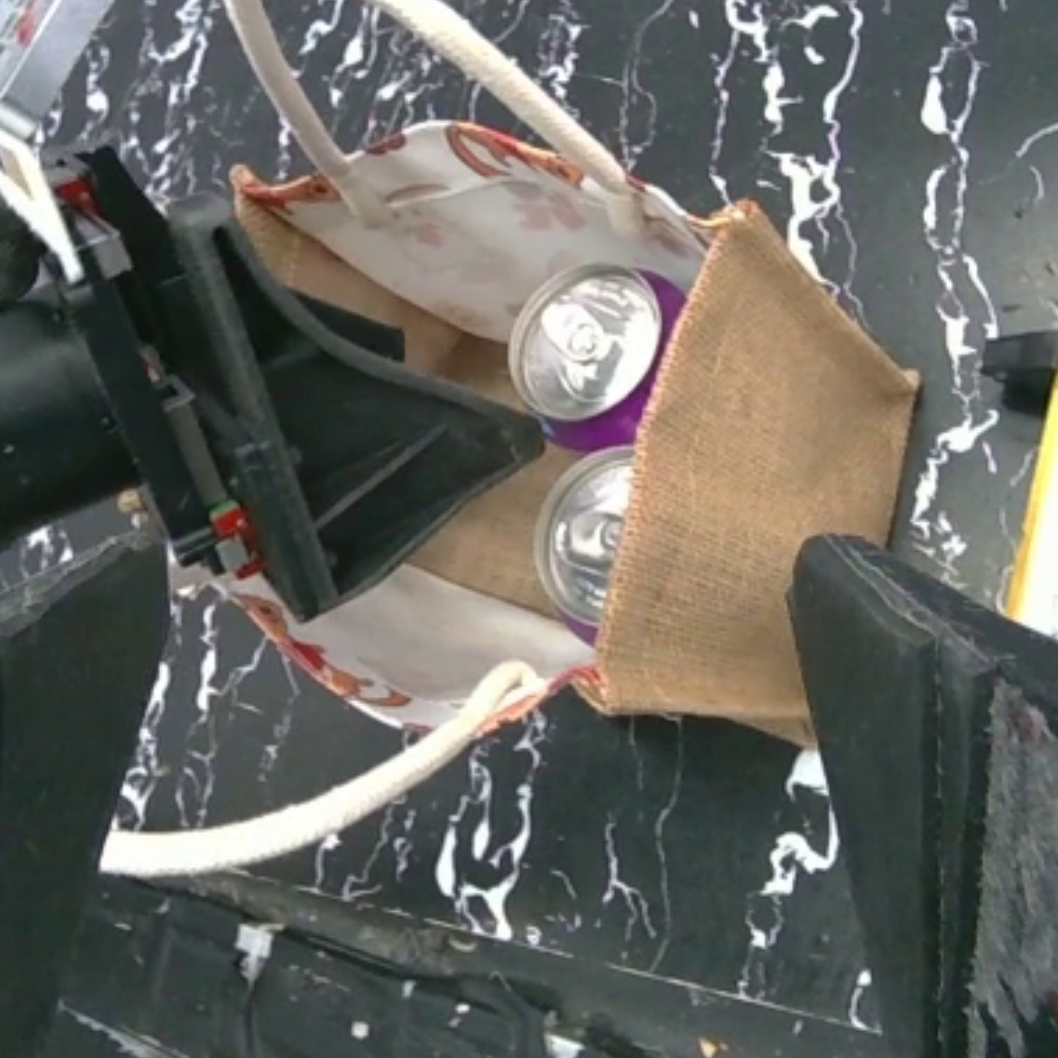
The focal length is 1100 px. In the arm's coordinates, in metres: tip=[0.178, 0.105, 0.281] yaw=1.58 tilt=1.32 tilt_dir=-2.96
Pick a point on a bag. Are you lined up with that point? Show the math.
Bag: pixel (431, 233)
Spot straight below the gripper: (938, 740)
Gap right in the picture ≈ -0.129 m
Gap up in the picture ≈ 0.176 m
Picture right, in the arm's axes = (cos(yaw), sin(yaw)) = (cos(1.58), sin(1.58)) = (-0.009, 1.000)
Picture up, in the arm's axes = (-sin(yaw), cos(yaw)) = (-1.000, -0.009)
Move = gap right × picture right + gap up × picture up = -0.129 × (-0.009, 1.000) + 0.176 × (-1.000, -0.009) = (-0.175, -0.131) m
Goal = tip + move = (0.178, 0.105) + (-0.175, -0.131) = (0.003, -0.026) m
Length of the move = √((-0.175)² + (-0.131)²) = 0.219 m
Lined up (within 0.02 m)? 0.219 ≥ 0.02, so no
